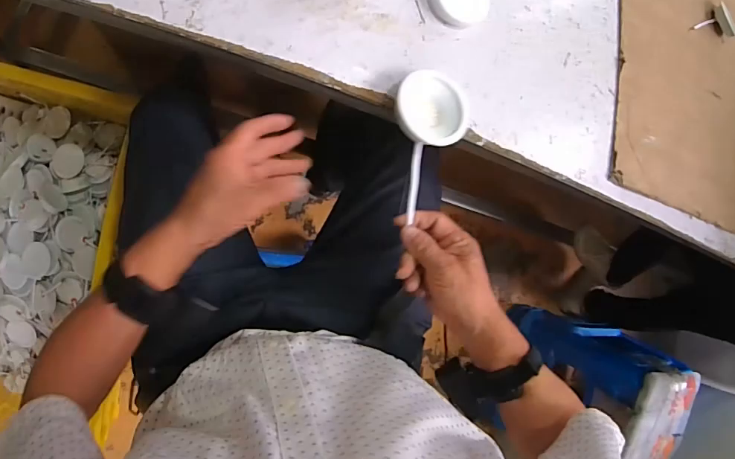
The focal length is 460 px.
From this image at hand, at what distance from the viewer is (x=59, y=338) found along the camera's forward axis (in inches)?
11.77

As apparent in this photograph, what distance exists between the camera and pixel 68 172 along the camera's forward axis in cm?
76.3

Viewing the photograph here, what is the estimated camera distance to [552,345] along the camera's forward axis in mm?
1144

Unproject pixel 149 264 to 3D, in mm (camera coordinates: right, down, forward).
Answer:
(-170, 31, 331)

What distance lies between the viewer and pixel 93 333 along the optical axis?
0.996 ft

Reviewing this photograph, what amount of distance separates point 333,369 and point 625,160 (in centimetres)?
44.1

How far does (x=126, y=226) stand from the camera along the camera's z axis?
0.497 metres

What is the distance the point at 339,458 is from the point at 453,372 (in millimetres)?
242

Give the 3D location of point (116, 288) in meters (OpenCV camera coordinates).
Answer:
(-0.195, 0.051, 0.318)

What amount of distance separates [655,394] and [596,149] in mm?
738

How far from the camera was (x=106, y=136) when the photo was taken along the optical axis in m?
0.848

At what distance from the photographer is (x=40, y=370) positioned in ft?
0.943

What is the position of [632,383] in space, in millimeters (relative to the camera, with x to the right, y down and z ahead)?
(620, 378, 905)

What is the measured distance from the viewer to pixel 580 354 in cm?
111.1

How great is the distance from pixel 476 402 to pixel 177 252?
328mm

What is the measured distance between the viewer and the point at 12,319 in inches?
27.59

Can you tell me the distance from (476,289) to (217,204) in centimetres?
23.7
